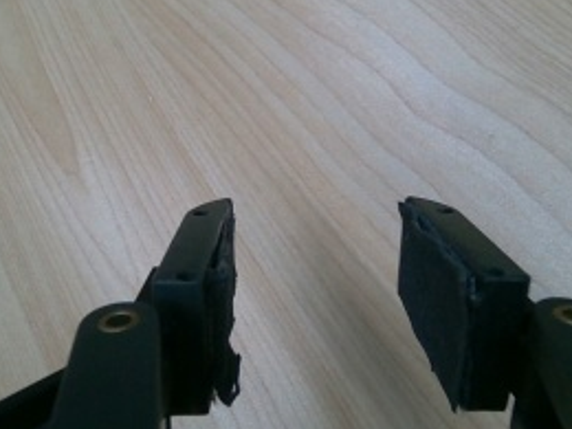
Relative to the point at (181, 254), the point at (529, 256) is further back by 2.3 inches.
The point at (465, 221) has a depth from the camera of 3.4 inches.
Along the depth axis, the point at (454, 97) lies beyond the point at (201, 386) by 3.2 inches.
From where the picture was taken, the point at (344, 408) is about 5.3 inches away.
The camera sees the point at (520, 416) at a depth of 2.7 inches.
The real-world distance between the point at (454, 97) and the point at (520, 416) is approximately 4.4 inches.
